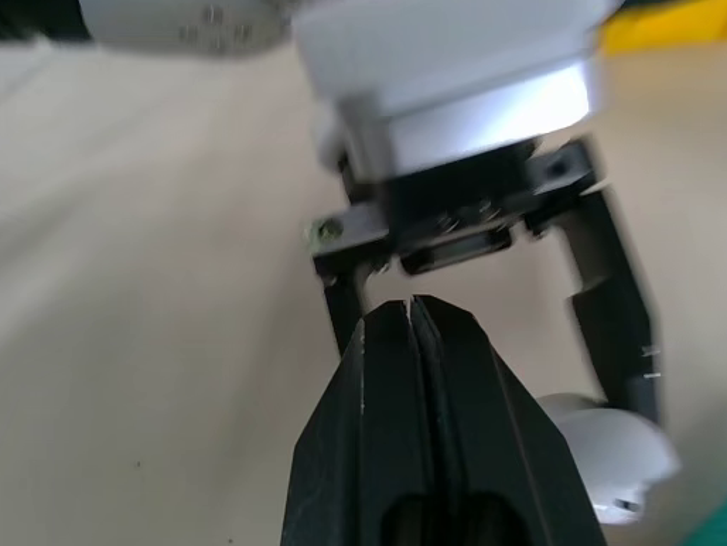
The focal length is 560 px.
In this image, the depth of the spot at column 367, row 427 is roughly 0.063 m.
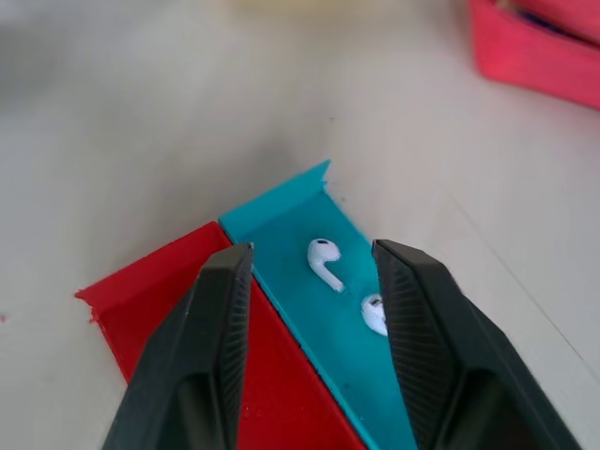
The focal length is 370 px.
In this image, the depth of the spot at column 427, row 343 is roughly 0.065 m.
